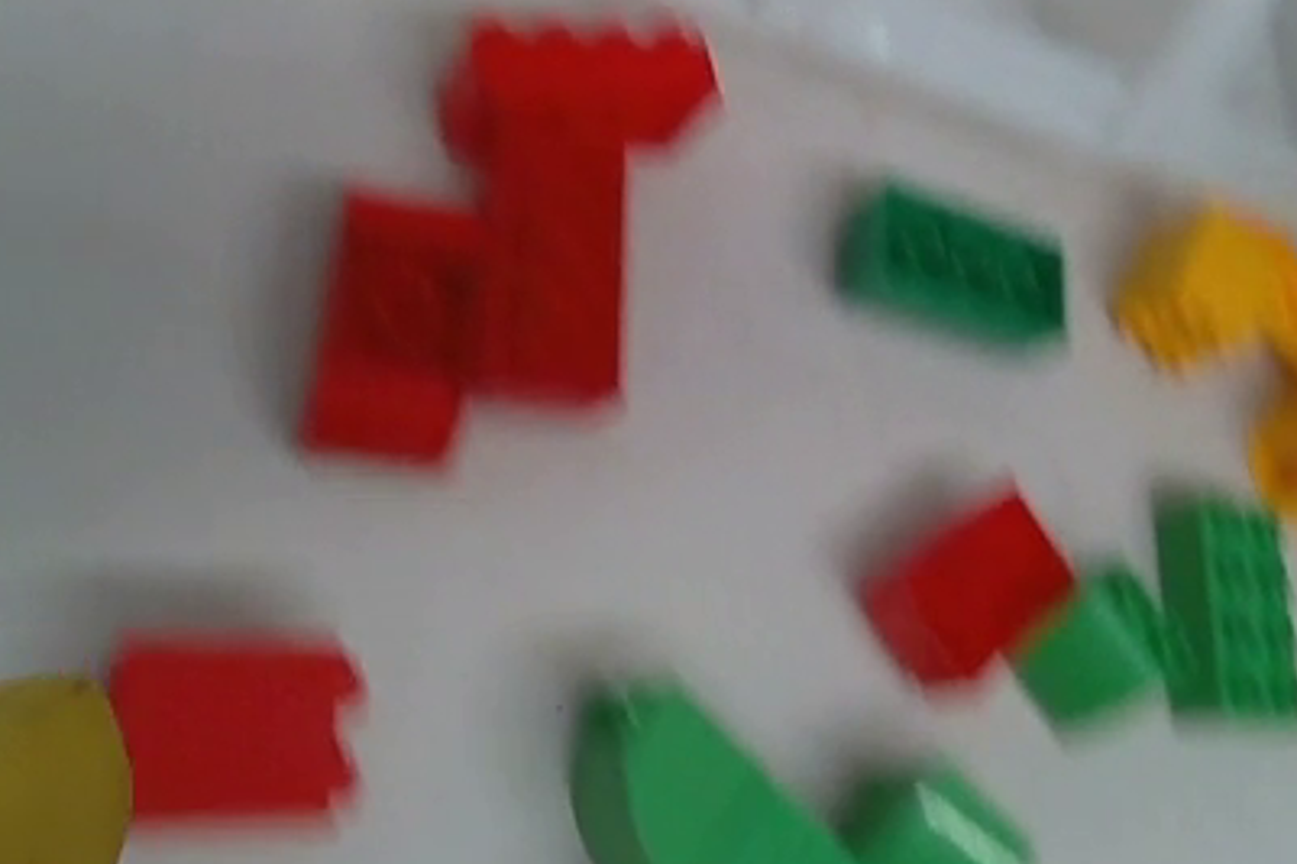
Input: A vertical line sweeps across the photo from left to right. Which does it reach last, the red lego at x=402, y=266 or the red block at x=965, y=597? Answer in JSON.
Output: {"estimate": "the red block"}
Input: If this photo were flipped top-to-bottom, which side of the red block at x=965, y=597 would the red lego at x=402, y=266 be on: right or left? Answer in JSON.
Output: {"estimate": "left"}
